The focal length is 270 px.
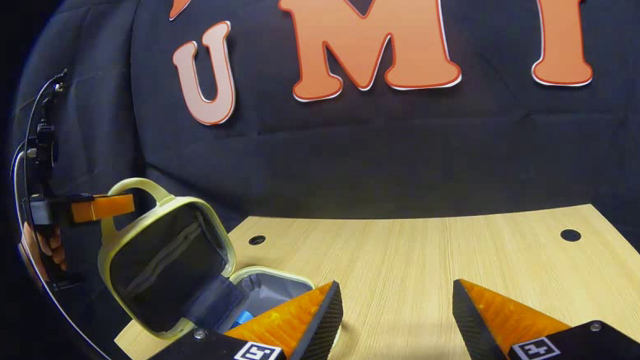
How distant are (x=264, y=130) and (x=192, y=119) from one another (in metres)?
0.257

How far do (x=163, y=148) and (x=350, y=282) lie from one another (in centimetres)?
78.7

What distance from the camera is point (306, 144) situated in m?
0.642

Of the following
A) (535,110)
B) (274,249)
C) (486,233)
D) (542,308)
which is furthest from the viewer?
(274,249)

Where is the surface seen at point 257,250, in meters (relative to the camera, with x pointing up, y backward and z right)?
(-0.211, -0.713, -0.178)

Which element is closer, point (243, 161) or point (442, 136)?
point (442, 136)

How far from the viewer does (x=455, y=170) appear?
0.550m

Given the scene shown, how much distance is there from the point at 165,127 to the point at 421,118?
2.552 feet

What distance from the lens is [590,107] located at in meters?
0.345

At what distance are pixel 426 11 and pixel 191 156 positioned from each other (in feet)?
2.550

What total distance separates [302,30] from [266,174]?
421 millimetres

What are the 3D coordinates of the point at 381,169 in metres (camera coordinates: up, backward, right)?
(0.029, -0.612, 0.140)

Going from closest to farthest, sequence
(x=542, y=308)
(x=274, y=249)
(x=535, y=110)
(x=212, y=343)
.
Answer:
1. (x=212, y=343)
2. (x=542, y=308)
3. (x=535, y=110)
4. (x=274, y=249)

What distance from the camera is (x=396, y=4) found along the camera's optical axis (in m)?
0.404

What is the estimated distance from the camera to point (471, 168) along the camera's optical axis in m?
0.534

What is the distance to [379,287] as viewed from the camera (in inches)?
19.01

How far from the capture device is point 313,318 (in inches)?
4.33

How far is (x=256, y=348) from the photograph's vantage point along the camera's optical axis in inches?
3.01

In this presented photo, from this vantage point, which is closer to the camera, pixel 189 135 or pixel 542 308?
pixel 542 308

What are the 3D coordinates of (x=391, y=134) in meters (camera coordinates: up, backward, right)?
(0.111, -0.555, 0.150)

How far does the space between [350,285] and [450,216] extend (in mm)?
326

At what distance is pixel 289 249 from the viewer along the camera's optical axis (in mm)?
685

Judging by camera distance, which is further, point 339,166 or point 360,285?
point 339,166
